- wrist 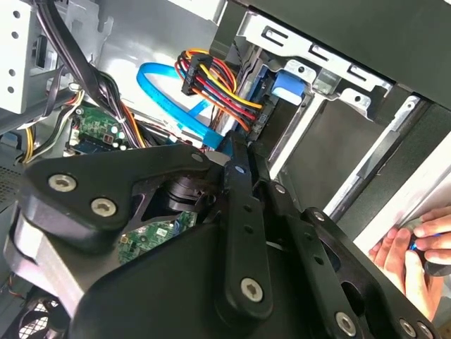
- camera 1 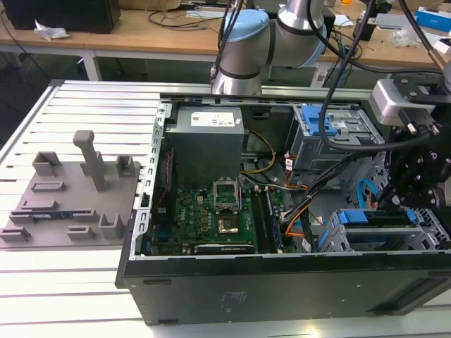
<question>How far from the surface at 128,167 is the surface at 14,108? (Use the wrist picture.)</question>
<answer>About 0.122m.</answer>
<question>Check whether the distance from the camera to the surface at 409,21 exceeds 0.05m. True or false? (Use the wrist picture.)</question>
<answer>True.</answer>
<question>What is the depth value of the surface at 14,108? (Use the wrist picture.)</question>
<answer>About 0.159m.</answer>
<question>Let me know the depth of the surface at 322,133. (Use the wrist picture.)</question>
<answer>About 0.269m.</answer>
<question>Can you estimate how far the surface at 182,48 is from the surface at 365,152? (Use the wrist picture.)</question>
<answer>About 0.208m.</answer>
